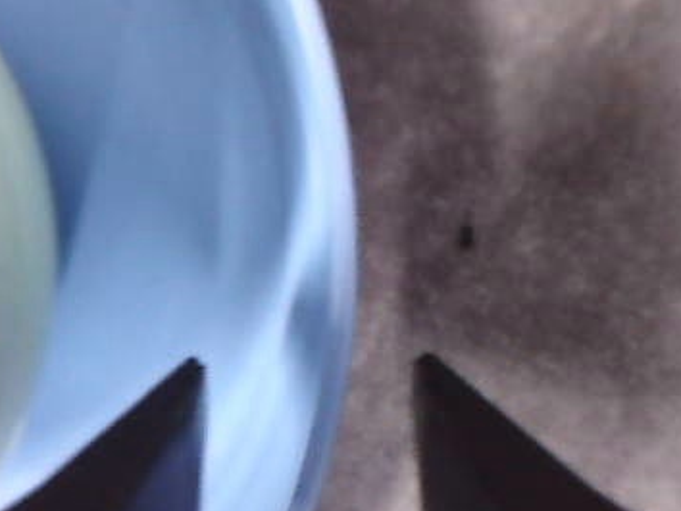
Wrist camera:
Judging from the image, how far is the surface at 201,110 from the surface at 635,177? 6.9 centimeters
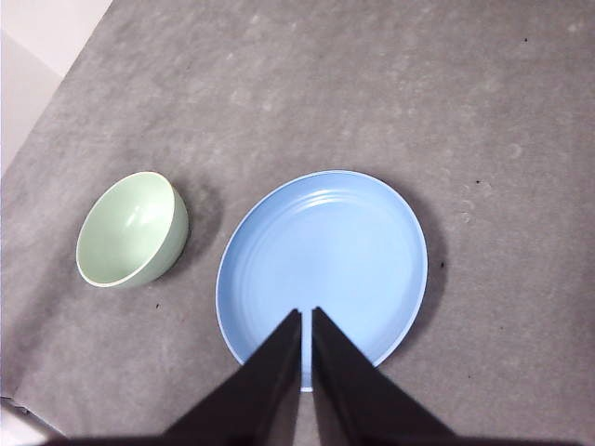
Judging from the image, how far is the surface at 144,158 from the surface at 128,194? 9.0 centimeters
